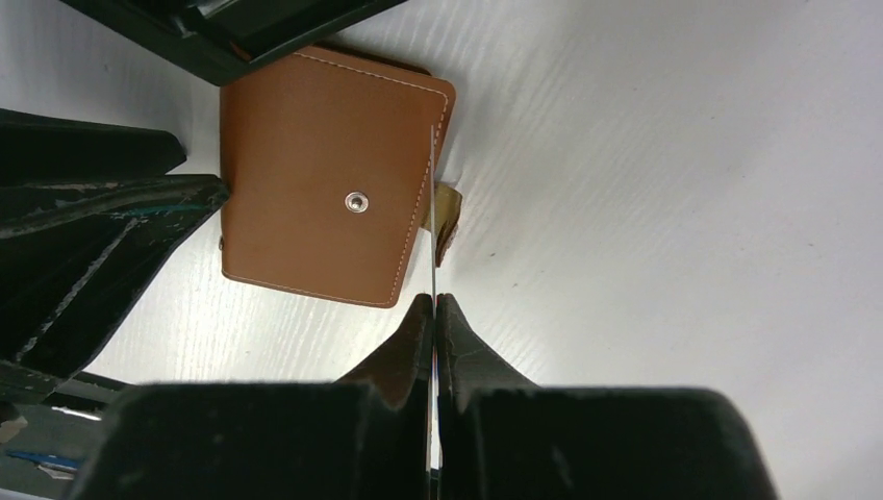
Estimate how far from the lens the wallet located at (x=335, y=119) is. About 15.8 cm
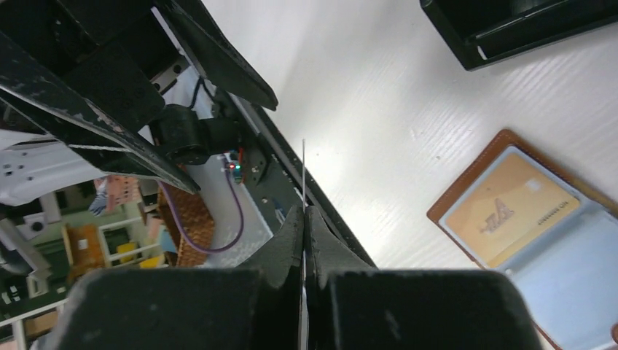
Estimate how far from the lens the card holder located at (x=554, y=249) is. About 22.3 cm
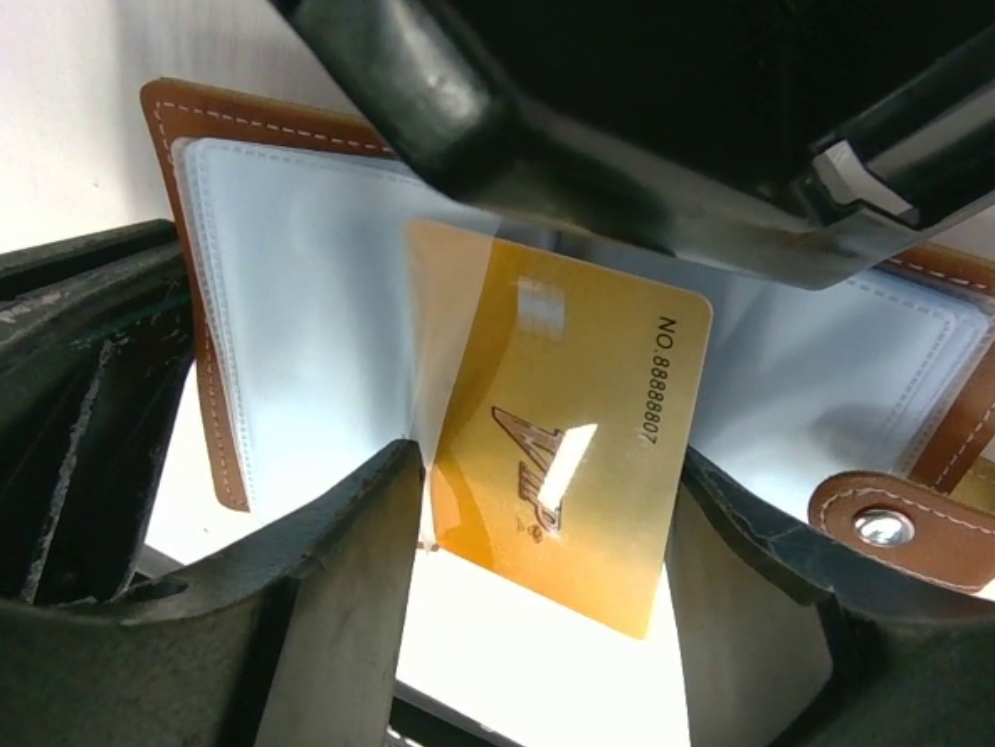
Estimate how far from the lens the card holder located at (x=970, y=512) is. About 11.9 cm
